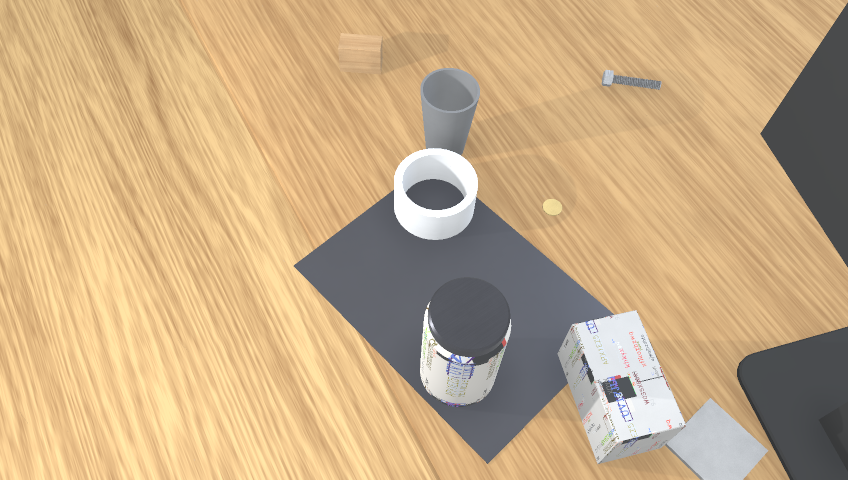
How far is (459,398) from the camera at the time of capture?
719 mm

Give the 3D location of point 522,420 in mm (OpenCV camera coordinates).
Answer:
(99, 181, 742)

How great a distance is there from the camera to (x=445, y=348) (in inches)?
25.04

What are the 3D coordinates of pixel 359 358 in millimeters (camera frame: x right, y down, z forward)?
(-132, 242, 1510)

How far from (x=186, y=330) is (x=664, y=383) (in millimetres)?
1105

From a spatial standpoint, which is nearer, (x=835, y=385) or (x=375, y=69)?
(x=835, y=385)

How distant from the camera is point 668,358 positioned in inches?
30.86

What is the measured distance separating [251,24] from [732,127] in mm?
654

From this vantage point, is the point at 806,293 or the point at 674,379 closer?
the point at 674,379

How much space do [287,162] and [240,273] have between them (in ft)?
2.488

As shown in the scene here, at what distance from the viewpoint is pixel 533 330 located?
793mm

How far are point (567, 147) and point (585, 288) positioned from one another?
19.7 centimetres

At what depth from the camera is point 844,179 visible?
0.673m

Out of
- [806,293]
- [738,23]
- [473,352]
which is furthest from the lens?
[738,23]

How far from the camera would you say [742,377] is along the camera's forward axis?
0.766m

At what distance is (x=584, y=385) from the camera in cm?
71.5

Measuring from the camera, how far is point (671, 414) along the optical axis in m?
0.672
